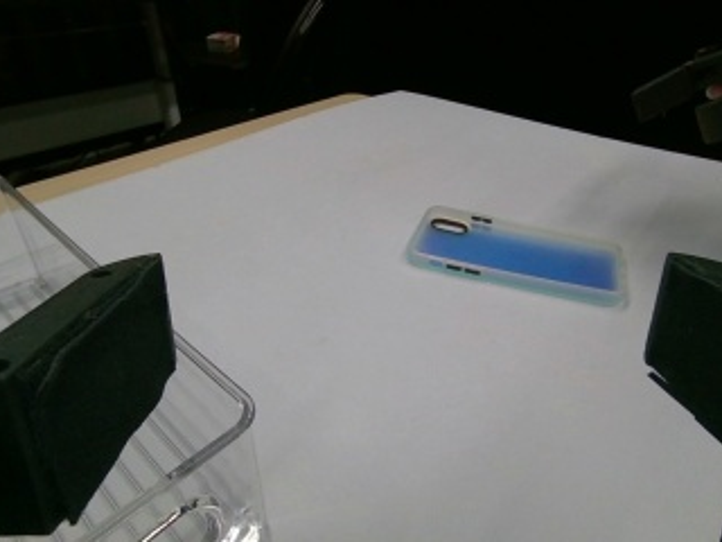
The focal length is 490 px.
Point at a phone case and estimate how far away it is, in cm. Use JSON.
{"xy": [470, 245], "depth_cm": 37.3}
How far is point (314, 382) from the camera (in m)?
0.255
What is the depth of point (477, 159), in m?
0.517
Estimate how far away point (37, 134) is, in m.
1.522
